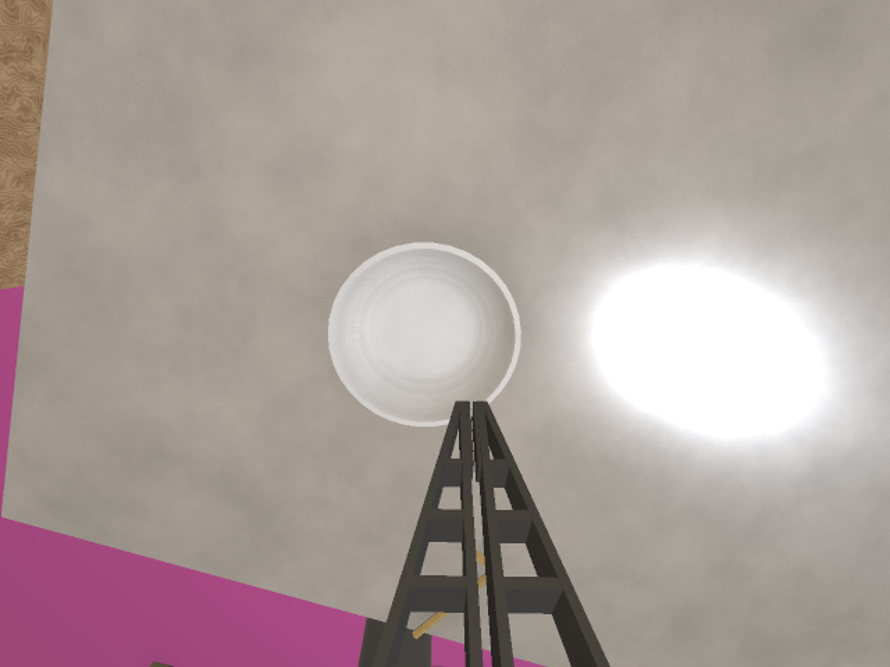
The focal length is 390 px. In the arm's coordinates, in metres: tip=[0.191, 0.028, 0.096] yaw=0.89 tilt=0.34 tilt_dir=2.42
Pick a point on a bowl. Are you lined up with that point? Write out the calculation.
Bowl: at (423, 332)
Going straight down, the gripper lands at: (456, 328)
Gap right in the picture ≈ -0.019 m
Gap up in the picture ≈ -0.004 m
Picture right, in the arm's axes = (cos(yaw), sin(yaw)) = (cos(0.89), sin(0.89)) = (0.629, 0.777)
Picture up, in the arm's axes = (-sin(yaw), cos(yaw)) = (-0.777, 0.629)
Move = gap right × picture right + gap up × picture up = -0.019 × (0.629, 0.777) + (-0.004) × (-0.777, 0.629) = (-0.009, -0.017) m
Goal = tip + move = (0.191, 0.028) + (-0.009, -0.017) = (0.182, 0.011) m
Length of the move = √((-0.009)² + (-0.017)²) = 0.019 m
Lined up (within 0.02 m)? 0.019 < 0.02, so yes
